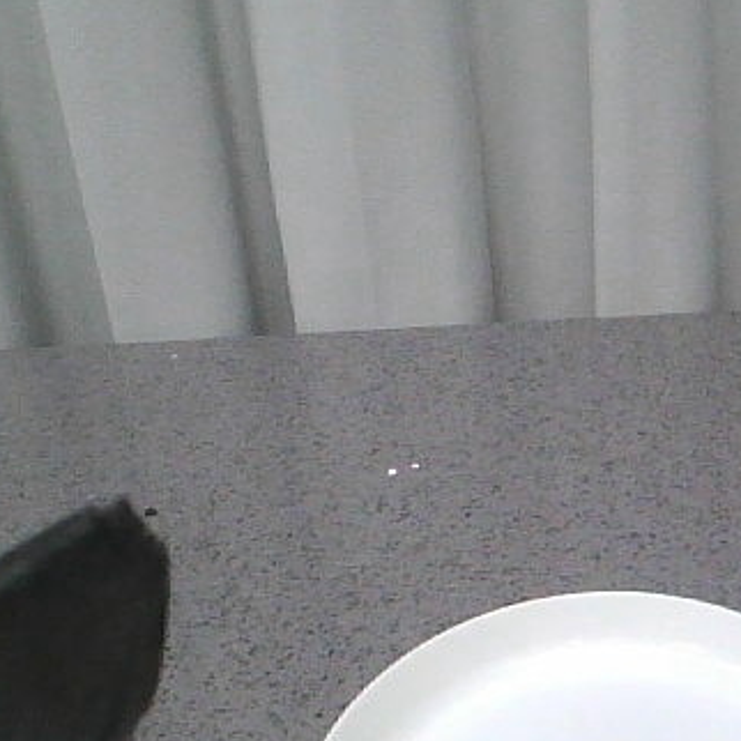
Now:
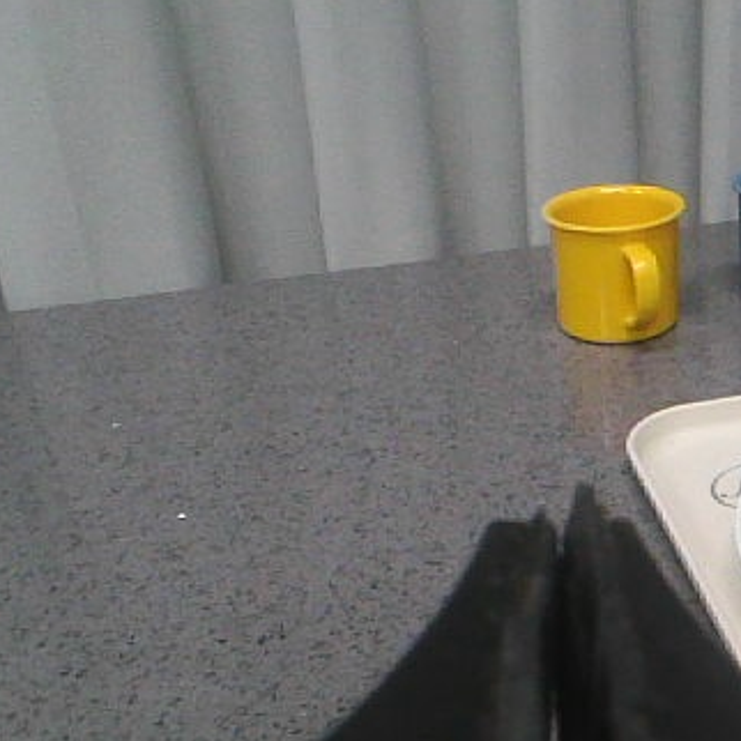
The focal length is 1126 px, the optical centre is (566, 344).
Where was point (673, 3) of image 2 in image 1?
out of view
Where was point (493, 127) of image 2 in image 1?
out of view
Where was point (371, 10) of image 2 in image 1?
[667, 58]
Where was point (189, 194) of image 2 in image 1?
[472, 232]
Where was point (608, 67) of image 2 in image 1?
out of view
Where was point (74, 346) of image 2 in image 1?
[355, 377]
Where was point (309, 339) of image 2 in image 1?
[577, 393]
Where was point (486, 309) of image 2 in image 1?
out of view
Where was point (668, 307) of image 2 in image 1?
out of view
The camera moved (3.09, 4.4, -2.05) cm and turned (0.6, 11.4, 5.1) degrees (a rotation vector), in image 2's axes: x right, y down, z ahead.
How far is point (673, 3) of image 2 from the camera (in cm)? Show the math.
Match in image 1: out of view, so can't triangulate
Depth by eye ~ 76.7 cm
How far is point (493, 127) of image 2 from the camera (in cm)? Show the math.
Match in image 1: out of view, so can't triangulate
Depth by eye ~ 76.8 cm
